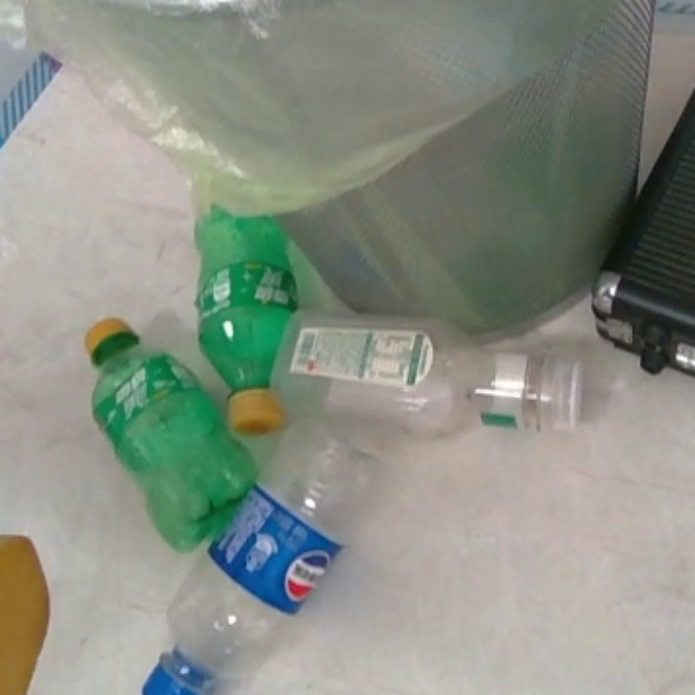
- Which side should the white cap located at (560, 394) be moved toward, right or left in this photo, to come in line with the gripper?
= left
- Which way does the white cap located at (560, 394) have to go in the picture to reach the bin located at (441, 145)? Up or down?
= up
- Toward which side of the frame must the bin located at (441, 145) be moved to get to the white cap located at (560, 394)? Say left or right.
= right
